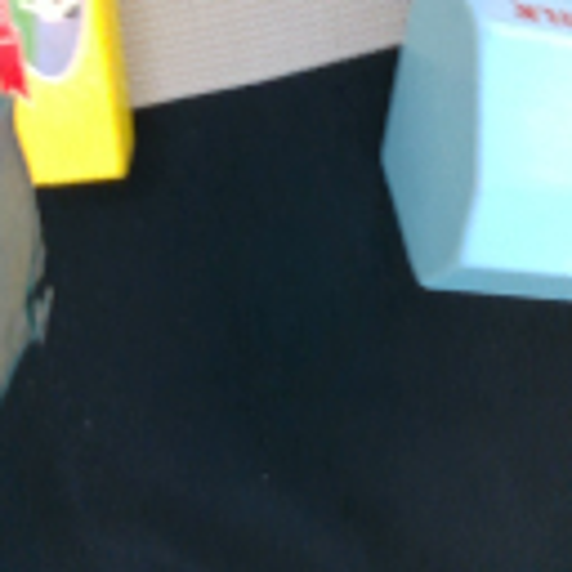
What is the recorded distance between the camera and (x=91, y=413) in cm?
22.8

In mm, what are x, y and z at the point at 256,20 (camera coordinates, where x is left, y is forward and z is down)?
(9, 166, -62)

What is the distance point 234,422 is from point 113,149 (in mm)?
101

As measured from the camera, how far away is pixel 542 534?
0.246 m

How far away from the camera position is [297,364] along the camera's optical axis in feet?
0.710

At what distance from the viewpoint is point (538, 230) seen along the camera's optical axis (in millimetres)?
135

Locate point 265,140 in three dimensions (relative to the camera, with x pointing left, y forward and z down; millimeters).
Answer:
(7, 181, -38)

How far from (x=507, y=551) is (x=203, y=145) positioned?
194 mm

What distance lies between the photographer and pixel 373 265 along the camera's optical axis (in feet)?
0.650

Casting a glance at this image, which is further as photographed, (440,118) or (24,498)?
(24,498)

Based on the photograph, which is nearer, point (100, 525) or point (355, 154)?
point (355, 154)

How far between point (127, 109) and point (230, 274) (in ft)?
0.184

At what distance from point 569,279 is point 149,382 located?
15.4 centimetres

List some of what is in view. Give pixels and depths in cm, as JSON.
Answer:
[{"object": "yellow box", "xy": [69, 91], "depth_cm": 16.0}, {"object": "white carton", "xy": [480, 145], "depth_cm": 13.1}]

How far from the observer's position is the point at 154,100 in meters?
0.177

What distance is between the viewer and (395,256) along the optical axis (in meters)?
0.196

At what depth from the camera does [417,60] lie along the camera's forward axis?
15.9 centimetres
